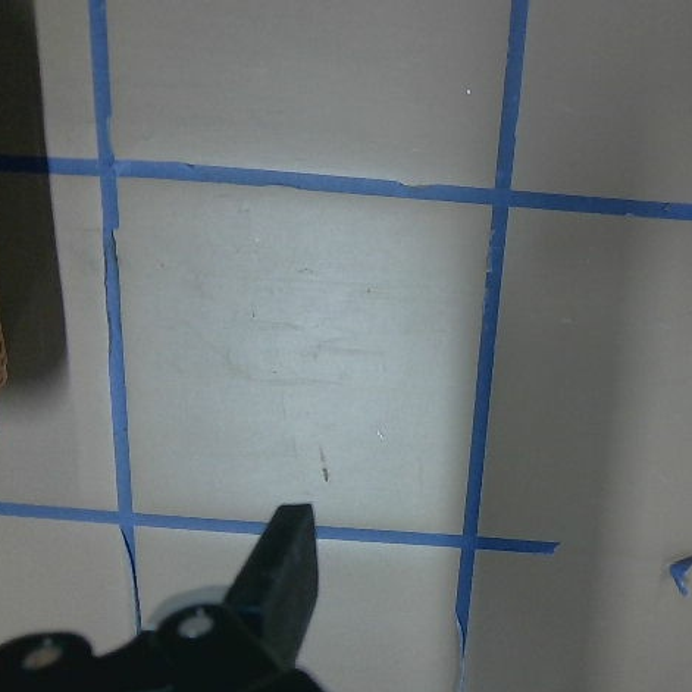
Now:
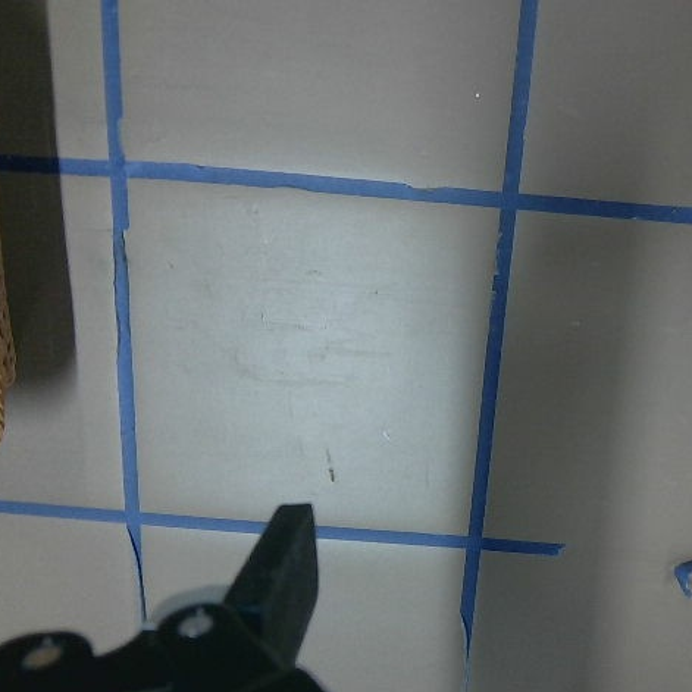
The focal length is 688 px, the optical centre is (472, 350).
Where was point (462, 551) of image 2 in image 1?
[456, 550]
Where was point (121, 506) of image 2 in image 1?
[114, 507]
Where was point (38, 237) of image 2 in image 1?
[28, 237]
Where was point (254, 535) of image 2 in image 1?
[251, 535]
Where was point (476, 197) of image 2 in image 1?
[469, 194]
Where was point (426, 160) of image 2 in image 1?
[418, 158]
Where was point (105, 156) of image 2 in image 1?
[94, 155]
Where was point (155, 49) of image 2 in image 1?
[143, 47]
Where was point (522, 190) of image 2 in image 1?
[514, 187]
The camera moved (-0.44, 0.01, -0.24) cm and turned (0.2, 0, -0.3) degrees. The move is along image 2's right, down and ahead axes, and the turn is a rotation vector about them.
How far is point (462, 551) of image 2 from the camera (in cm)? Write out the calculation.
In image 1: (456, 550)
Lens distortion: small
Corrected for the turn = (456, 550) rotated by (-0.2, 0, 0.3) degrees = (455, 553)
Shift in x = 455 - 462 = -7 px, too small to triangulate
Estimated depth ≈ 49.1 cm
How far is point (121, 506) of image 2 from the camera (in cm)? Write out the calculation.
In image 1: (114, 507)
Lens distortion: small
Corrected for the turn = (114, 507) rotated by (-0.2, 0, 0.3) degrees = (113, 508)
Shift in x = 113 - 121 = -8 px, too small to triangulate
Estimated depth ≈ 48.2 cm
